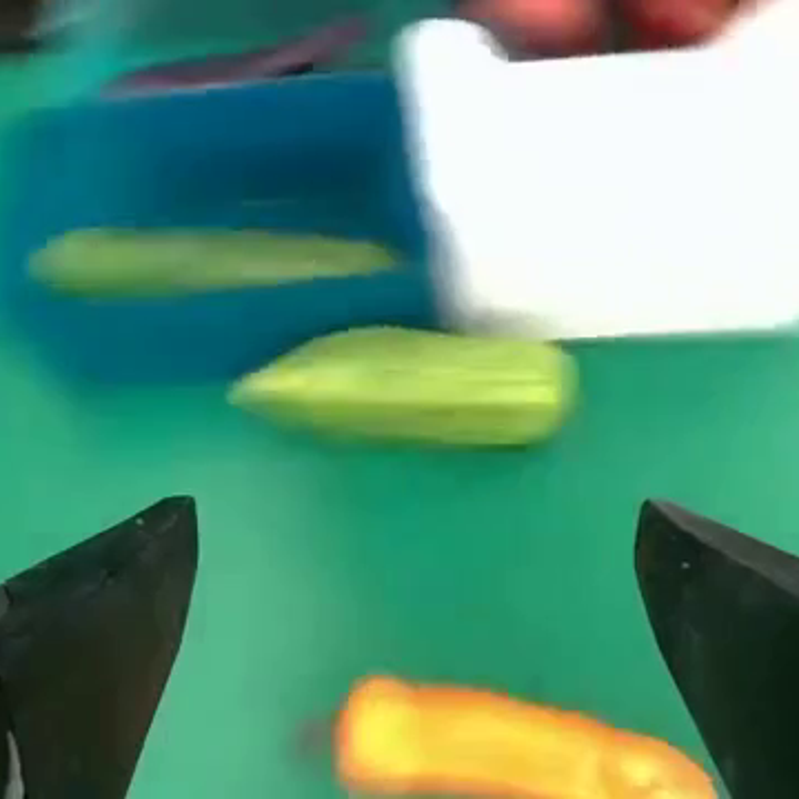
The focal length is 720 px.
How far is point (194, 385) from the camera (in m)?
0.318
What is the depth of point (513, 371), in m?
0.277
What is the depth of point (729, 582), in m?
0.084
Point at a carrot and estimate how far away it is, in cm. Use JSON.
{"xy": [493, 744], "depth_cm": 21.7}
